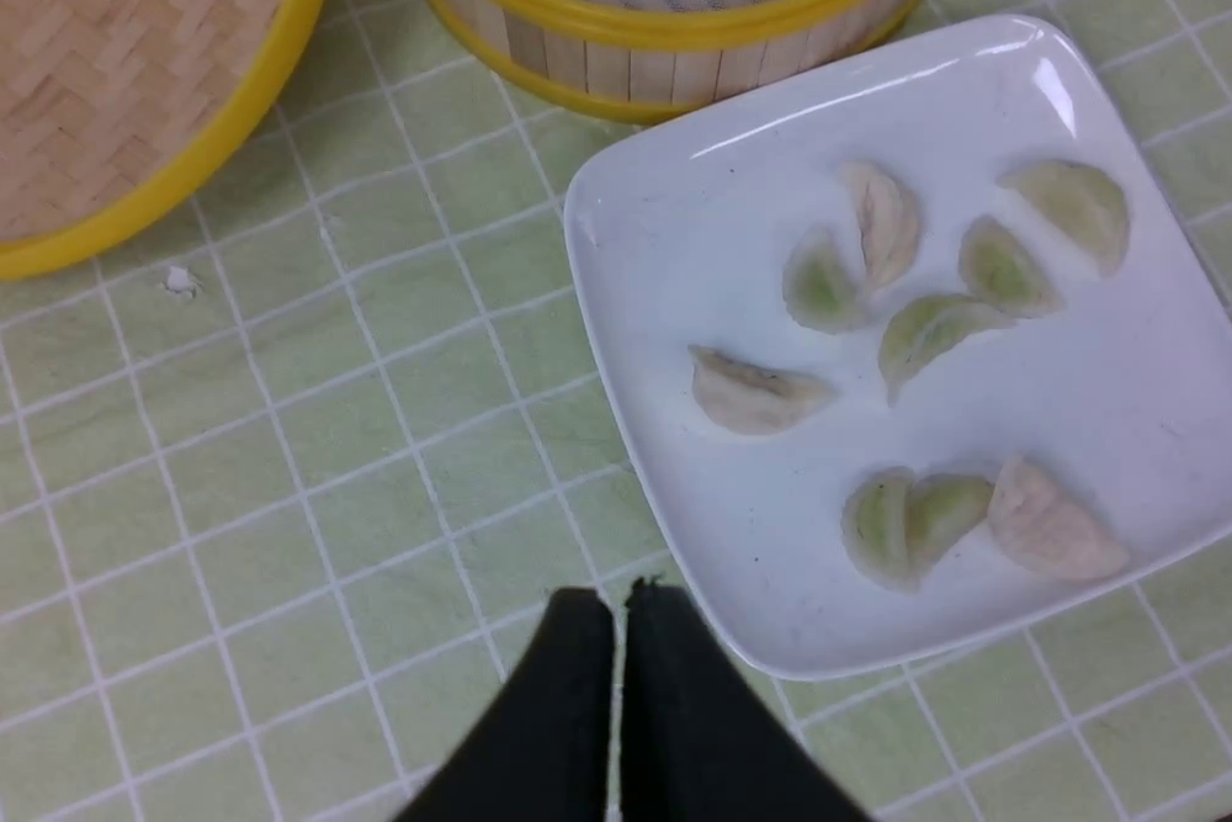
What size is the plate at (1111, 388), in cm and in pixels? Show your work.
Actual size ≈ 23.9 cm
Edge pixels: (631, 458), (1185, 239)
Size in the image = √((1185 − 631)² + (458 − 239)²) = 596 px
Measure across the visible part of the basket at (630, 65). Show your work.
Actual size ≈ 19.2 cm
Edge pixels: (449, 29), (893, 29)
Size in the image = 893 − 449 = 444 px
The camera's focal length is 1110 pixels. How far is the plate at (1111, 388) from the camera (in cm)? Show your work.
Depth = focal length × actual size / size in the image = 1110 × 23.9 / 596 = 44.5 cm
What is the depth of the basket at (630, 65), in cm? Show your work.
Depth = focal length × actual size / size in the image = 1110 × 19.2 / 444 = 48.0 cm
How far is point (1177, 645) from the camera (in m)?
0.423
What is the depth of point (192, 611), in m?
0.436
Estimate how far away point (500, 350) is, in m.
0.458
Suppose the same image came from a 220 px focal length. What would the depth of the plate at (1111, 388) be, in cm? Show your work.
Depth = focal length × actual size / size in the image = 220 × 23.9 / 596 = 8.8 cm
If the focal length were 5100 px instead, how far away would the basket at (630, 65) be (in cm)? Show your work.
Depth = focal length × actual size / size in the image = 5100 × 19.2 / 444 = 220.5 cm
